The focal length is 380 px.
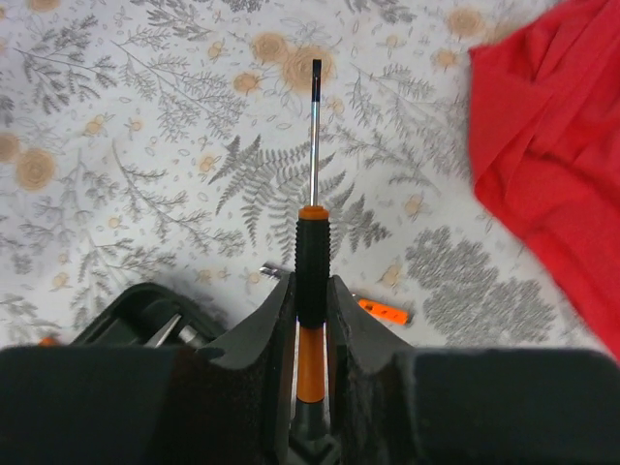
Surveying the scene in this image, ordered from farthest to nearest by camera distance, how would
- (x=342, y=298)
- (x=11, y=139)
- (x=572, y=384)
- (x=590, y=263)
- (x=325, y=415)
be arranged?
(x=11, y=139) → (x=590, y=263) → (x=325, y=415) → (x=342, y=298) → (x=572, y=384)

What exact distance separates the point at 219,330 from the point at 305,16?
0.282 m

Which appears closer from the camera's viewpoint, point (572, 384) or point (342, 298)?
point (572, 384)

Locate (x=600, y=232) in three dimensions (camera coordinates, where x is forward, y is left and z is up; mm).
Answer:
(268, -205, 4)

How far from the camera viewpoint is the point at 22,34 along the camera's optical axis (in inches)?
14.42

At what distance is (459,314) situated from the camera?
0.948ft

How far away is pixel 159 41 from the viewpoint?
0.351 meters

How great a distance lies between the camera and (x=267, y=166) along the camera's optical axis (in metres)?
0.322

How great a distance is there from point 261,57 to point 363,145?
125 millimetres

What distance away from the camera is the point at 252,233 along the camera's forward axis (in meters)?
0.314

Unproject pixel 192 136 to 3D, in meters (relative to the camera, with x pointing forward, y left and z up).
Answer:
(0.333, 0.107, 0.089)

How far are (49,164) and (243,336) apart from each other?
13.90 inches

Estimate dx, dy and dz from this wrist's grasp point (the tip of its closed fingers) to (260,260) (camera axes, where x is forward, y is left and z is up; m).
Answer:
(0.161, 0.043, 0.000)

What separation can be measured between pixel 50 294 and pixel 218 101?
8.76 inches

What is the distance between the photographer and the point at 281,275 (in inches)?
12.00

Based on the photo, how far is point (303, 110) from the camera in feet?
1.071

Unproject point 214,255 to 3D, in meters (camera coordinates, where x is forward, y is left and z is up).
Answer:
(0.315, 0.082, -0.015)

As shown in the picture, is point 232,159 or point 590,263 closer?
point 590,263

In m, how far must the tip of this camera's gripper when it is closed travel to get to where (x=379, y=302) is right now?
0.159

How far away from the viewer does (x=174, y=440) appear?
0.030m

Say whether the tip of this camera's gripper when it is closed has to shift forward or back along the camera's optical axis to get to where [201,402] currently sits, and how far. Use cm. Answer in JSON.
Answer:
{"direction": "back", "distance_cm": 11.3}

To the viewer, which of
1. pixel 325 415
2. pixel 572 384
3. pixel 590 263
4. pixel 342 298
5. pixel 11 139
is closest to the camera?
pixel 572 384

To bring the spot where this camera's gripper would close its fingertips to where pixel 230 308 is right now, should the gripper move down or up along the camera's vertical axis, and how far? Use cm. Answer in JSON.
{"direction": "down", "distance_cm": 3.9}

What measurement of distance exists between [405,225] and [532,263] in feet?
0.330

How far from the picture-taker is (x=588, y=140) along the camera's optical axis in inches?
10.61

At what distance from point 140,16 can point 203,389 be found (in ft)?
1.378

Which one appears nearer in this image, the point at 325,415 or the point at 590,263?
the point at 325,415
